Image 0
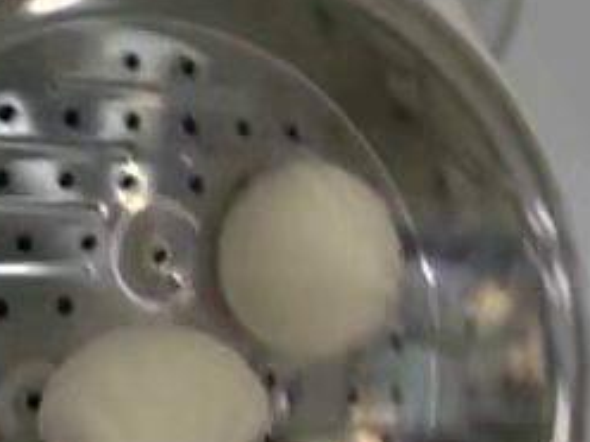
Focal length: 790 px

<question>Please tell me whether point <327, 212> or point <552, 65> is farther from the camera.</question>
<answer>point <552, 65></answer>
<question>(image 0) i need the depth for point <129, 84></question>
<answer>29.7cm</answer>
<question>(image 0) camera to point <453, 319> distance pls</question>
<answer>35.5cm</answer>
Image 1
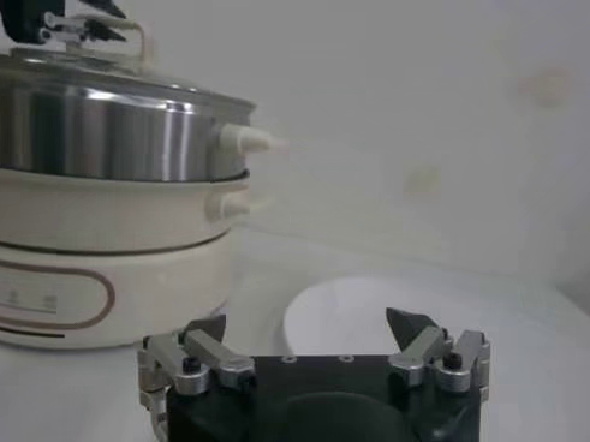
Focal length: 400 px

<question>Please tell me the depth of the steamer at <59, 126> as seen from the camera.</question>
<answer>27.0cm</answer>
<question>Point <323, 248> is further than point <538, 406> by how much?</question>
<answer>37.6cm</answer>
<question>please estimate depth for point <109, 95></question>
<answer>27.7cm</answer>
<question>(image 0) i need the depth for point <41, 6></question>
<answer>26.1cm</answer>
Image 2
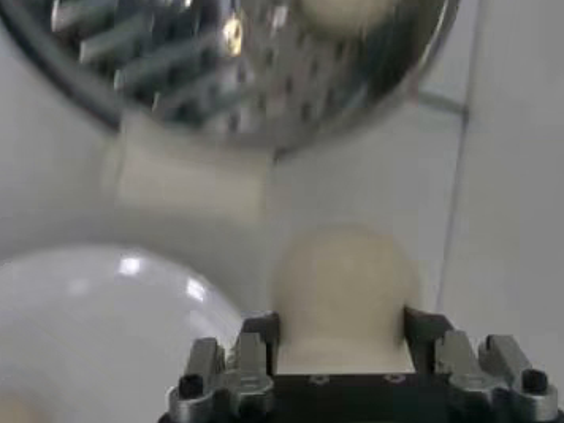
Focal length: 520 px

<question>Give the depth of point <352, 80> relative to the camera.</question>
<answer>37.4cm</answer>
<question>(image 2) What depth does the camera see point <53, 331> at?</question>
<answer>44.1cm</answer>
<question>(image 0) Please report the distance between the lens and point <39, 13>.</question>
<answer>26.5cm</answer>
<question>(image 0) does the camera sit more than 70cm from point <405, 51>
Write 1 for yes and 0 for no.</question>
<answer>0</answer>
